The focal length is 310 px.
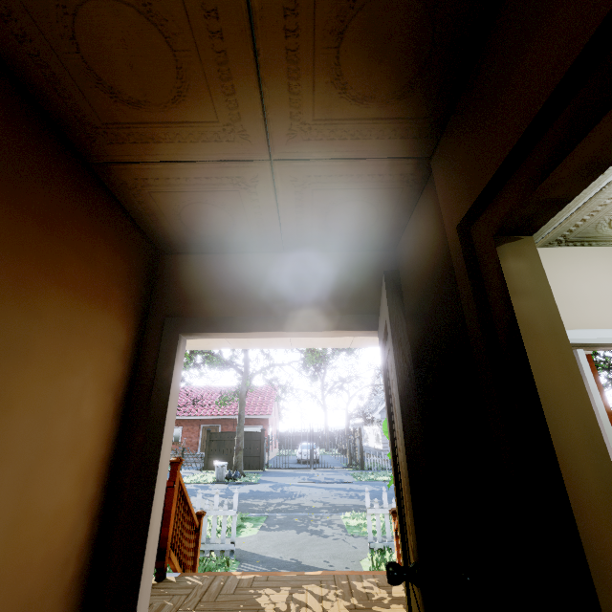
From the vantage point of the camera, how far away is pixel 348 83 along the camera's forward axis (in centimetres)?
130

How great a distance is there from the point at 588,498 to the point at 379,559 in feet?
21.4

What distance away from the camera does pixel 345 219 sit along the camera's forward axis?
2.12 m

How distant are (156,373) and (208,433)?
71.1 feet

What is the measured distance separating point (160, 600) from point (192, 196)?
143 inches

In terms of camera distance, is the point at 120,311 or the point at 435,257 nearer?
the point at 435,257

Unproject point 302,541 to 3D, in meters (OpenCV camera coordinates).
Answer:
(-0.08, 5.46, 7.09)

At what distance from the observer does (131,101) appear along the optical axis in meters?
1.36

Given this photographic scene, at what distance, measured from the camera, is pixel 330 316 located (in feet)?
7.39

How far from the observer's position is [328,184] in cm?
182

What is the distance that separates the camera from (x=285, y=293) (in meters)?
2.34

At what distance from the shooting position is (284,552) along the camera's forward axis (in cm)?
648

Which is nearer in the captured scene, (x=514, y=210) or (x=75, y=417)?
(x=514, y=210)

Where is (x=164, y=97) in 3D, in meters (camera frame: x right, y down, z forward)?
(-0.62, -0.92, 1.34)

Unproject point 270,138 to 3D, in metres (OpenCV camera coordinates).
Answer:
(-0.18, -0.84, 1.53)

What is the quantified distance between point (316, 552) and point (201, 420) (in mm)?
23066

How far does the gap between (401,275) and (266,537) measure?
7.89 meters

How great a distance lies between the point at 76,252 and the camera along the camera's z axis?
5.17ft

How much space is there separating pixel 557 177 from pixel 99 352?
2.19 metres

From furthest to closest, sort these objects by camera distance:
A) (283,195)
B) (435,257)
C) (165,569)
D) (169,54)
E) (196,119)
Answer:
(165,569)
(283,195)
(435,257)
(196,119)
(169,54)

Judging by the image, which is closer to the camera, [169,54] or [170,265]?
[169,54]

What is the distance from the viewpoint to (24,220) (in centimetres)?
129

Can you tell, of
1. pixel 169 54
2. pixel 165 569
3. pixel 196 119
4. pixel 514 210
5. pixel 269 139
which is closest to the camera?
pixel 514 210
